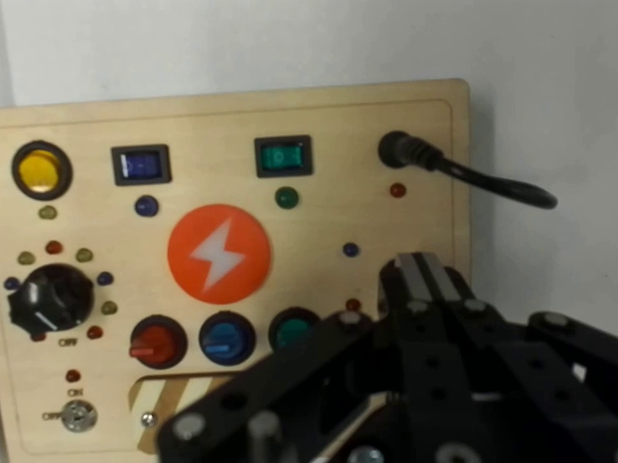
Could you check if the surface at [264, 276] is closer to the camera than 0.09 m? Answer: No.
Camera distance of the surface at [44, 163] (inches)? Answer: 7.5 in or so.
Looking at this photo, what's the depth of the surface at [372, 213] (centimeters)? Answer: Looks like 18.5 cm.
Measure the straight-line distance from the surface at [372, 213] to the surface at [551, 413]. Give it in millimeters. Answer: ~111 mm
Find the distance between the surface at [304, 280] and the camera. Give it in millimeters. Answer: It's roughly 193 mm from the lens.
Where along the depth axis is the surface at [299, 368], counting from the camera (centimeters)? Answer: It's 10.1 cm away.
